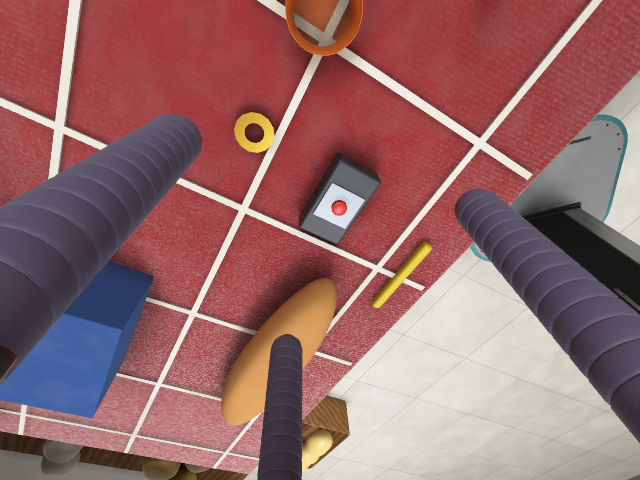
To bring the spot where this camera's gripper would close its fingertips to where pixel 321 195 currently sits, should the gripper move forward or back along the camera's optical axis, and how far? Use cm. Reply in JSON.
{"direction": "forward", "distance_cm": 30.1}

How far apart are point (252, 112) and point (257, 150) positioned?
0.048m

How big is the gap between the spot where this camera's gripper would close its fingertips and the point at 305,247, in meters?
0.391

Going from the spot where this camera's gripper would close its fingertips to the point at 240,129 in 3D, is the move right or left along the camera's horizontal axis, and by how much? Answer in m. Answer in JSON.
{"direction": "left", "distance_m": 0.101}

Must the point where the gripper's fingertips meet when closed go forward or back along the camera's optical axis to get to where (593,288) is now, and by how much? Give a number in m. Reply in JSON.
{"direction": "back", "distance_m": 0.066}

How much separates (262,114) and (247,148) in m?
0.049

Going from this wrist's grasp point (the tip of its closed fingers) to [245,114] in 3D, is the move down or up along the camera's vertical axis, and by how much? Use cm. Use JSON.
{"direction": "up", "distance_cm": 15.8}

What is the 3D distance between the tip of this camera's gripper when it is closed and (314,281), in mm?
396

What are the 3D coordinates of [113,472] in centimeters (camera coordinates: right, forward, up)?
(-166.1, 254.7, -187.0)

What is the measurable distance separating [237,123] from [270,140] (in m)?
0.046

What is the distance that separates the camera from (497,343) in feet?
6.352

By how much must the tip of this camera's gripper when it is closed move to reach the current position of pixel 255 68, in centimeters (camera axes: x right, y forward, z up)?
(-7.7, 24.3, 20.8)

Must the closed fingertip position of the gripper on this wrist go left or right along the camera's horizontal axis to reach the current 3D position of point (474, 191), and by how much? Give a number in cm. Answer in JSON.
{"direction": "right", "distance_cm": 6.1}

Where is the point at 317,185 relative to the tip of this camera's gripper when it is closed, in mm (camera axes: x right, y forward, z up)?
(-2, 324, 80)

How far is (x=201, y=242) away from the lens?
51.6cm

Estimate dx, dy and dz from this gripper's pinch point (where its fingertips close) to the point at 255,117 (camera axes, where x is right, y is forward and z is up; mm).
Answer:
(-81, 262, 156)

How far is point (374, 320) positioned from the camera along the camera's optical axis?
2.090 ft

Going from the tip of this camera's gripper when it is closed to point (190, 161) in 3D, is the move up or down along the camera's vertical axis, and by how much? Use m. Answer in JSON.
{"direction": "up", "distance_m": 0.024}

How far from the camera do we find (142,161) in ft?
0.238

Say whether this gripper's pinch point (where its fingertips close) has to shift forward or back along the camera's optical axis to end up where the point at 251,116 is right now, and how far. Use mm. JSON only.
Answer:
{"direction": "forward", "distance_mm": 261}
